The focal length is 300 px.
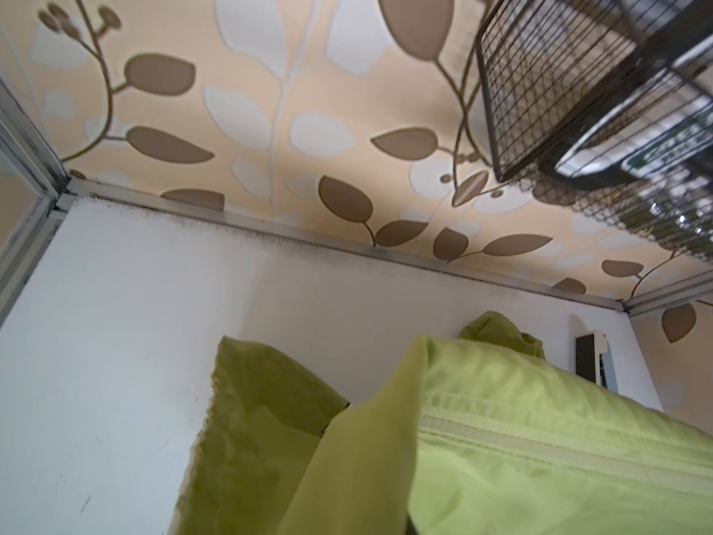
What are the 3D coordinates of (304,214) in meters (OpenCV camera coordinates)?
(-0.092, -0.086, 0.527)

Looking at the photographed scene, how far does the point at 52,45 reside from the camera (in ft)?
1.058

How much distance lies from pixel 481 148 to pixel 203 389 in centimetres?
46.6

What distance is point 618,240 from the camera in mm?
538

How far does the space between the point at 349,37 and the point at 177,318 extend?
0.385m

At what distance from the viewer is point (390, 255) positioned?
22.85 inches

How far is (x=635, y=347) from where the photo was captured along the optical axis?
67.4 cm

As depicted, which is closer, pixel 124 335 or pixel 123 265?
pixel 124 335

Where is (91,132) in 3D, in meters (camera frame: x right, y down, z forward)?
(-0.364, -0.173, 0.411)

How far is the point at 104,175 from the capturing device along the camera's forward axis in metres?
0.475

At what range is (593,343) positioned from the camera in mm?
575

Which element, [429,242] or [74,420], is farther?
[429,242]

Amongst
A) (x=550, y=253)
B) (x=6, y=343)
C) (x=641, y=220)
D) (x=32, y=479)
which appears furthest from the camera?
(x=550, y=253)

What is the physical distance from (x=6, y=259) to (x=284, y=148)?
1.217 ft

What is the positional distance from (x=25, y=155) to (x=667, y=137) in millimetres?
634

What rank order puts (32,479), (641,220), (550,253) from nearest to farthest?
(641,220) < (32,479) < (550,253)

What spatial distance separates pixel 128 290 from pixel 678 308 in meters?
1.081

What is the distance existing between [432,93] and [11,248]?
0.546 meters

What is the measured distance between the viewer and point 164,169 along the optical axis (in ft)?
1.509

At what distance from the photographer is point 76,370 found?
355 mm

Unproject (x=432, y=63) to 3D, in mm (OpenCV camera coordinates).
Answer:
(79, -197, 308)

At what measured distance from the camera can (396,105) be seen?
35.1 centimetres

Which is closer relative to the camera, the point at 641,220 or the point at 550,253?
the point at 641,220
